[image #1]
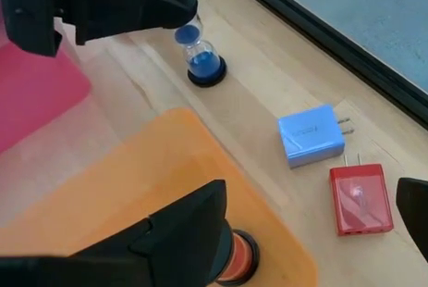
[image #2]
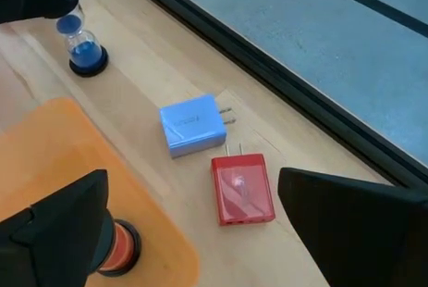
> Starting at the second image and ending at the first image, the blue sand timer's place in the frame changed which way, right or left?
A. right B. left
A. right
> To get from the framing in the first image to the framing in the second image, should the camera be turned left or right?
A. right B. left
A. right
